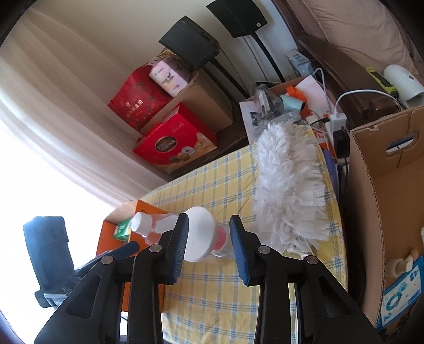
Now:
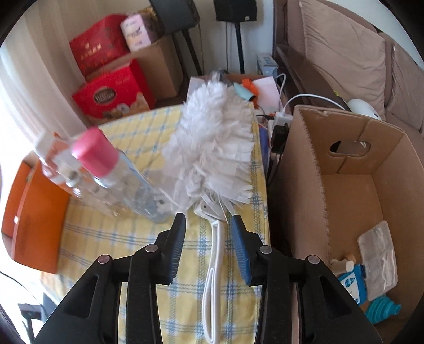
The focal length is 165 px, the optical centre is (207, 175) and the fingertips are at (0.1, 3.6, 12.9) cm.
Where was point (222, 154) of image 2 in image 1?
[302, 204]
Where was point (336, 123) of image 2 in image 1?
[386, 131]
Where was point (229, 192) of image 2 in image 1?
[312, 235]
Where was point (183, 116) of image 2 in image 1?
[259, 167]
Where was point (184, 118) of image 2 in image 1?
[261, 172]
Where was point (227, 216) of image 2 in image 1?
[312, 249]
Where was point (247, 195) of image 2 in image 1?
[325, 233]
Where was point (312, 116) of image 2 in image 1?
[364, 135]
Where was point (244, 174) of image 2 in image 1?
[321, 215]
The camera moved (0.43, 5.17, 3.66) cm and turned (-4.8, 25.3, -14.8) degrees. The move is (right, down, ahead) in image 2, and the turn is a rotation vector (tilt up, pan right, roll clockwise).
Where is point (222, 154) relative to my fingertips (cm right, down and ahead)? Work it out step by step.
In image 1: (302, 204)
Lens distortion: too large to triangulate
Depth by eye ≈ 14.9 cm
Right of the camera = (x - centre x) · depth / focal length = (222 - 207) · 14.9 / 165 = 1.4 cm
Down from the camera = (y - centre y) · depth / focal length = (154 - 175) · 14.9 / 165 = -1.9 cm
From the fingertips = (right, down, depth) - fingertips = (1.4, -1.9, 14.9) - (0.1, 3.6, 12.9) = (1.3, -5.5, 2.0) cm
Between the fingers? no
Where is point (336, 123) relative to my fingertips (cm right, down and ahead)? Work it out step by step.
In image 1: (386, 131)
Lens distortion: too large to triangulate
Depth by eye ≈ 15.9 cm
Right of the camera ≈ 17.0 cm
Down from the camera ≈ -6.8 cm
From the fingertips = (right, down, depth) - fingertips = (17.0, -6.8, 15.9) - (0.1, 3.6, 12.9) = (16.9, -10.4, 3.0) cm
Between the fingers? no
